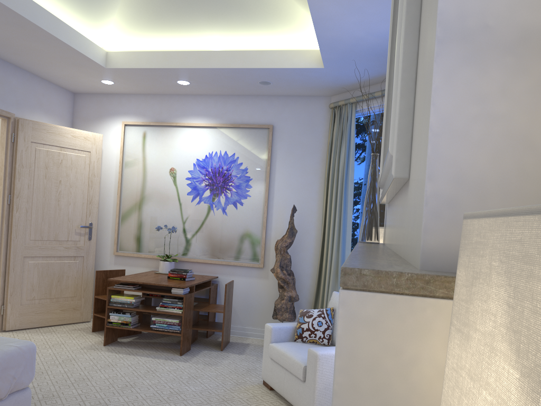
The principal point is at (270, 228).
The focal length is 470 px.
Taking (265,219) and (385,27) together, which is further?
(265,219)

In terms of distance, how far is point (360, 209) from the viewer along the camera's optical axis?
4.38 m

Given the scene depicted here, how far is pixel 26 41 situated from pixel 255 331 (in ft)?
10.8

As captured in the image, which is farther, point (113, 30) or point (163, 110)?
point (163, 110)

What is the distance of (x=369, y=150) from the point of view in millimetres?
4331

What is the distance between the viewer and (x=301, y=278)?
473 cm

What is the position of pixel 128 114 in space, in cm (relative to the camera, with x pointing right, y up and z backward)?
(-155, 124, -512)

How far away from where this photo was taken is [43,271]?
4.64m

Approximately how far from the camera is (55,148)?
4.66m

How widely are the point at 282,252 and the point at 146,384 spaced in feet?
5.96

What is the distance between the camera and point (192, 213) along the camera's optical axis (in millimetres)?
4960

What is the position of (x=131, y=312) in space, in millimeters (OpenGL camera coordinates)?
(-1249, -754, -4199)

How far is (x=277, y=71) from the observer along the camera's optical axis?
13.2ft

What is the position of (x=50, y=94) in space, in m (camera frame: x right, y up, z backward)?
(-2.29, 1.39, -4.88)

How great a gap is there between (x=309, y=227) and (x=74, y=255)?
2.45 m

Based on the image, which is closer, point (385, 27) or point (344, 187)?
point (385, 27)

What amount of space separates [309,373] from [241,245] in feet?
7.36

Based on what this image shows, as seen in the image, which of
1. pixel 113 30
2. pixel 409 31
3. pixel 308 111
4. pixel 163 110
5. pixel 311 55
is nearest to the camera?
pixel 409 31

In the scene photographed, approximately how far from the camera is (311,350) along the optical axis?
110 inches

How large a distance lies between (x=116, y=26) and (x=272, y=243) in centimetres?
248

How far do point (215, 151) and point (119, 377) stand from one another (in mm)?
2475

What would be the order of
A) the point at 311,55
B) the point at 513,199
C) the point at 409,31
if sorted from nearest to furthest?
1. the point at 513,199
2. the point at 409,31
3. the point at 311,55

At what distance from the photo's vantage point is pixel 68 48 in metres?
3.81
